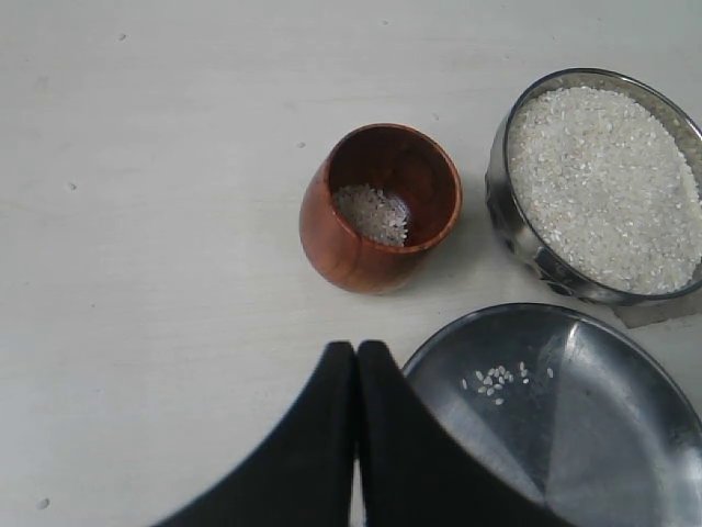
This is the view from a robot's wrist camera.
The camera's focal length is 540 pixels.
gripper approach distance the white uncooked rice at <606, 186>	19.0 centimetres
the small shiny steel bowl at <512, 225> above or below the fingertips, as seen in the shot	Above
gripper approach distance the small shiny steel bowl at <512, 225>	16.3 centimetres
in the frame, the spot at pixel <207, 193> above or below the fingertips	Above
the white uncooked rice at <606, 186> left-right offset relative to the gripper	Right: 13.9 centimetres
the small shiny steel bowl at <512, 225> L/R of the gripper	Right
